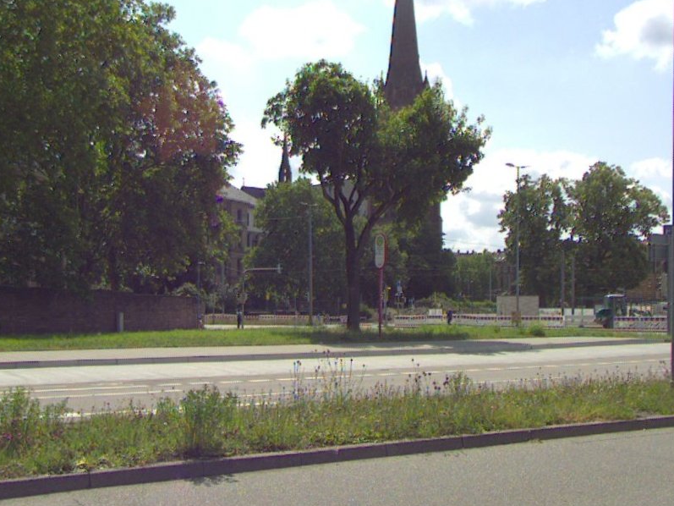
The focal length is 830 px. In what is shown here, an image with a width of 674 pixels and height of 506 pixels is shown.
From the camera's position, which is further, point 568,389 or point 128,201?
point 128,201

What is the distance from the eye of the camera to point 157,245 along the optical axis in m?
43.0

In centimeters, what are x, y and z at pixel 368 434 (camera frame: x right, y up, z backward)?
(28, -168, -809)

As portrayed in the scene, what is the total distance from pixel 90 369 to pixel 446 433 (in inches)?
438

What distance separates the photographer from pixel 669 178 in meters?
13.0

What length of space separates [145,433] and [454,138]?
2828 centimetres

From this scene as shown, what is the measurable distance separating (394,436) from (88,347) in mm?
14821

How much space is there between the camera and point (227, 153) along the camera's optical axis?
46.7 meters

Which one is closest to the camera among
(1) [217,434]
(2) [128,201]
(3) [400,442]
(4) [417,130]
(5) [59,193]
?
(1) [217,434]

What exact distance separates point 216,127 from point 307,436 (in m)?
40.9

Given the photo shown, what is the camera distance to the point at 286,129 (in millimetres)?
34188

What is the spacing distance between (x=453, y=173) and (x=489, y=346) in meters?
8.78

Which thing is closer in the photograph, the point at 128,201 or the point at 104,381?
the point at 104,381

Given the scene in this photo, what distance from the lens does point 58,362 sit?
18878 mm

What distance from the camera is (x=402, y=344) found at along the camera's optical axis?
26.1m

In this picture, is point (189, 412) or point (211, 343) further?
point (211, 343)

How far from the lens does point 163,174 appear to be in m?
44.8

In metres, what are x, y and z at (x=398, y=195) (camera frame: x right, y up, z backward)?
(2.41, 2.26, -35.14)

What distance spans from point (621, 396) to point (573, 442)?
2947 mm

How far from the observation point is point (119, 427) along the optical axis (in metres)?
7.26

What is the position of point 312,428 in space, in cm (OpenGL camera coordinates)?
(-24, -161, -794)

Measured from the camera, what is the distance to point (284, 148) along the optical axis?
35.4 m

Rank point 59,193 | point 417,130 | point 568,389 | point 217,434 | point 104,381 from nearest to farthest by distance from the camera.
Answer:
point 217,434, point 568,389, point 104,381, point 417,130, point 59,193
